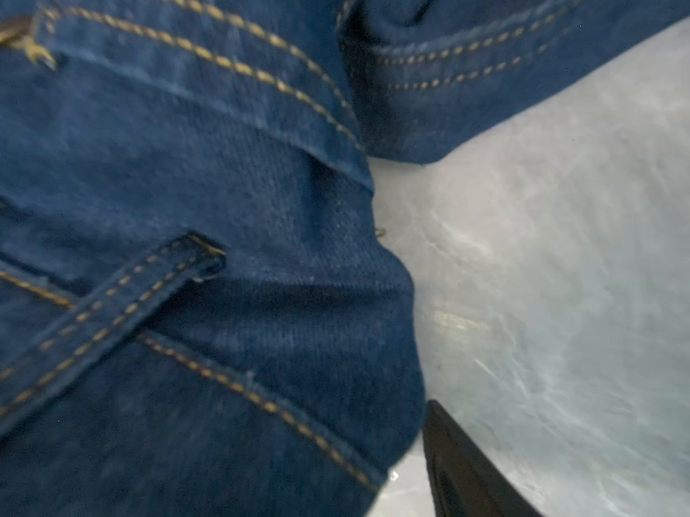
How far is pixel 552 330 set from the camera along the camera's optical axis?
0.114 meters

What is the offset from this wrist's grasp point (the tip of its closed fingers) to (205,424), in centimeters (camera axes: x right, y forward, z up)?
(-2.3, -3.1, 1.3)

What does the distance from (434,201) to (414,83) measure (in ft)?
0.129

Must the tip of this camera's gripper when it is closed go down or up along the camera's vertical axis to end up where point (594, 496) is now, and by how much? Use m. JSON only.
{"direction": "down", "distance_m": 0.037}

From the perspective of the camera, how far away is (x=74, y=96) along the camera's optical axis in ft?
0.181

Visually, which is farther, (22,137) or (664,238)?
(664,238)

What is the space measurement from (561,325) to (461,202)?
0.056m

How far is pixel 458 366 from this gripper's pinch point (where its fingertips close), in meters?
0.057

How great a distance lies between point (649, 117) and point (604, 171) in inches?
0.79

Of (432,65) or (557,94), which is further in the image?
(557,94)

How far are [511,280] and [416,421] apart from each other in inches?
2.40

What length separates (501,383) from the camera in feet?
0.384

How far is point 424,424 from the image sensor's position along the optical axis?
0.306 feet

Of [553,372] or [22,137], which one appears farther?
[553,372]

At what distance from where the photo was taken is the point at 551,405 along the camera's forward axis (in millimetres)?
117

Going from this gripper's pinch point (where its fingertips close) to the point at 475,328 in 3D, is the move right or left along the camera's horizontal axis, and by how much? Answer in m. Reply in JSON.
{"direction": "right", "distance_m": 0.057}

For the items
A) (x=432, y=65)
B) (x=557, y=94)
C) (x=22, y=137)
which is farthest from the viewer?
(x=557, y=94)

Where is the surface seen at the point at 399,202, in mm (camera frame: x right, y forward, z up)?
(20, 110, 20)

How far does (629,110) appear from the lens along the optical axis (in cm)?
10.3

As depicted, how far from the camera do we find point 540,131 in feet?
0.344

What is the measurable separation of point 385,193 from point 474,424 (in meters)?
0.091

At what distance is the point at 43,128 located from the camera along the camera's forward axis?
5.8cm

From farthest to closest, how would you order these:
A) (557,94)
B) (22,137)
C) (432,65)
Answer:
1. (557,94)
2. (432,65)
3. (22,137)

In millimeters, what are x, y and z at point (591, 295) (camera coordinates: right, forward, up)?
(88, 112, -12)

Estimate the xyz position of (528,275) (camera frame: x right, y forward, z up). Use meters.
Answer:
(0.066, 0.112, -0.005)

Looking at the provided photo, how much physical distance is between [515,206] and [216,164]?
0.101m

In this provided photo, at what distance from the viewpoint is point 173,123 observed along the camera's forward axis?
55 millimetres
